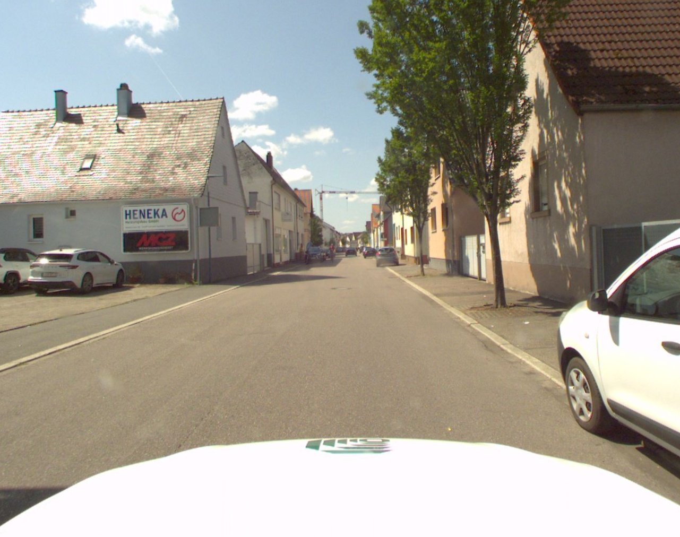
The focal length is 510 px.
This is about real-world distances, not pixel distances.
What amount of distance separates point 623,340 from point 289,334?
6.19m

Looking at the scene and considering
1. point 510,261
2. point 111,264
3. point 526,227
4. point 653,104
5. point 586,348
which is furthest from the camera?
point 111,264

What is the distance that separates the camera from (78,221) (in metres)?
23.3

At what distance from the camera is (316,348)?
768 cm

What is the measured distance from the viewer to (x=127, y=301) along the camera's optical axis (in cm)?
1641

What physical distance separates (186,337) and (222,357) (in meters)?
2.18

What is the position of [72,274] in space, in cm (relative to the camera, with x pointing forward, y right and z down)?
(1786, -926, 17)

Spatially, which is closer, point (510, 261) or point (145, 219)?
point (510, 261)

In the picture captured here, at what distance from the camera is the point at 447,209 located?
26.7m

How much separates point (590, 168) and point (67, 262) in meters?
16.4

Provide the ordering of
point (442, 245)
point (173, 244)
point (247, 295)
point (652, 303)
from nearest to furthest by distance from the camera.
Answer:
point (652, 303) → point (247, 295) → point (173, 244) → point (442, 245)

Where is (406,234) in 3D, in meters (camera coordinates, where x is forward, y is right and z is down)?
(45.60, 5.90, -3.02)

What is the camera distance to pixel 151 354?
776 cm

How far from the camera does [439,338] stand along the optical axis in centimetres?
837

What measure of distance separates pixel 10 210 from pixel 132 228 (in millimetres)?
6052

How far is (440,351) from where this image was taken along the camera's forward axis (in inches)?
293

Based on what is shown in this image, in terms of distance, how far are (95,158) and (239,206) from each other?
26.1ft

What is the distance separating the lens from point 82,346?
8.99 meters

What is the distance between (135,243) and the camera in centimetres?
2298

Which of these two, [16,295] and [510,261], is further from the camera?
[16,295]

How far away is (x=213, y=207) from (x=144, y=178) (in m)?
3.38

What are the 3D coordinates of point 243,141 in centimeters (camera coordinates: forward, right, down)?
(4044, -763, -1001)

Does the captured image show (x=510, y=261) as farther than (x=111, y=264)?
No
